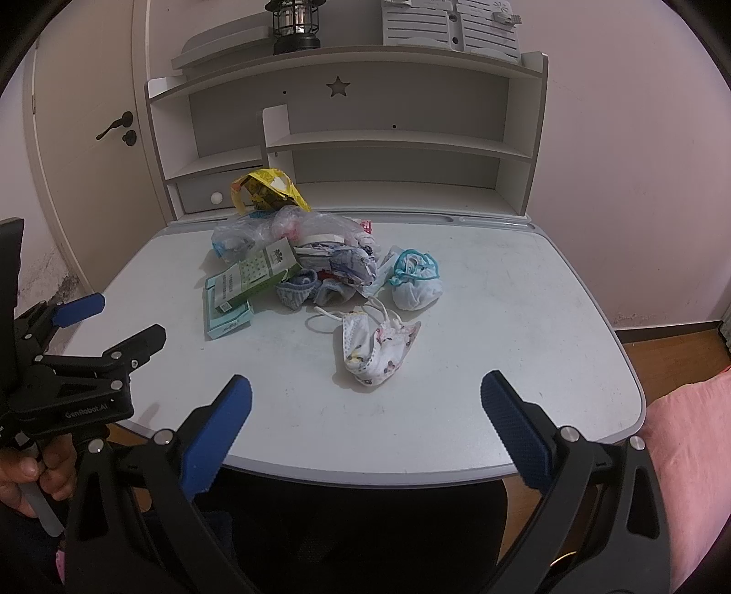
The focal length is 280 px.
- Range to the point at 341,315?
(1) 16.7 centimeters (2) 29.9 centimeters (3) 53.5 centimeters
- 2
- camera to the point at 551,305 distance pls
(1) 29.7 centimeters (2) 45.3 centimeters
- 1
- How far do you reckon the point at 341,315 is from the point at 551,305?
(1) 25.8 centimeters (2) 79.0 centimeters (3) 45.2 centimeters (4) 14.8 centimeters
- 1
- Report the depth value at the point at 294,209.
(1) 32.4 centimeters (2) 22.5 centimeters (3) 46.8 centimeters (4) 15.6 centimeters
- 1
